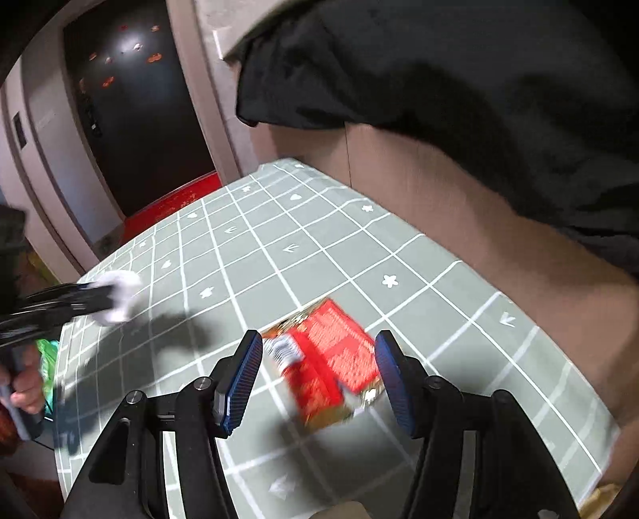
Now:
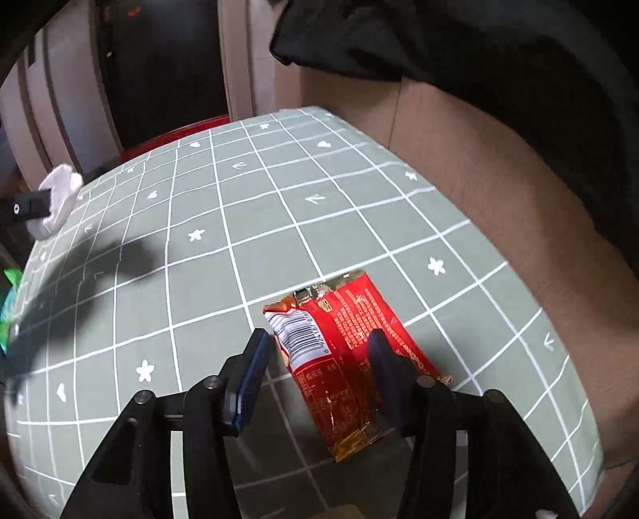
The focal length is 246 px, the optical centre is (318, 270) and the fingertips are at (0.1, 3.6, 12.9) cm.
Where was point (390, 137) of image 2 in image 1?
[350, 176]
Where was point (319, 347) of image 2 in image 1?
[298, 355]
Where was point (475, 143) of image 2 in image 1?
[410, 167]
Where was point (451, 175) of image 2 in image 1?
[401, 199]
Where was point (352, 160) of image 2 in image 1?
[319, 207]
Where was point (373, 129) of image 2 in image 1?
[336, 172]
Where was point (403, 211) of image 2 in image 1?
[362, 241]
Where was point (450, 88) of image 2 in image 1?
[381, 124]
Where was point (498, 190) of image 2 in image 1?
[439, 202]
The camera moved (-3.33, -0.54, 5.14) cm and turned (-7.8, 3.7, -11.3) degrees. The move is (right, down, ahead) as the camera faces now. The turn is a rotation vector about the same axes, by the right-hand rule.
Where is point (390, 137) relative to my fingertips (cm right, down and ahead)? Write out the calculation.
Same point in image 1: (350, 176)
Lens distortion: too large to triangulate
Estimated depth ≈ 24.9 cm
Right of the camera ≈ 8.5 cm
Down from the camera ≈ -15.5 cm
From the fingertips = (right, down, depth) - fingertips = (8.5, -15.5, 24.9) - (0.1, 3.6, 12.9) = (8.4, -19.1, 12.0) cm
Between the fingers? no
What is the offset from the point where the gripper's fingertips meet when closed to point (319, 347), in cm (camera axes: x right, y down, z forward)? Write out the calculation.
Same point in image 1: (298, 355)
Lens distortion: small
Without the rotation = (298, 355) rotated by (7.8, -3.7, 11.3) degrees = (270, 313)
Parallax in x = 270 - 319 = -49 px
Pixels from centre = 270 - 318 = -48 px
Depth = (focal length × move right - pixels from centre × move ahead) / parallax = (246 × (-3.33) - (-48) × 5.14) / (-49) = (-819.18 - (-246.72)) / (-49) = -572.46 / (-49) = 11.7 cm
Right of the camera = (x - centre x) × depth / focal length = (319 - 318) × 11.7 / 246 = 0.0 cm
Down from the camera = (y - centre y) × depth / focal length = (347 - 270) × 11.7 / 246 = 3.7 cm
From the fingertips = (right, down, depth) - fingertips = (0.0, 3.7, 11.7) - (0.1, 3.6, 12.9) = (-0.1, 0.1, -1.2) cm
Between the fingers? yes
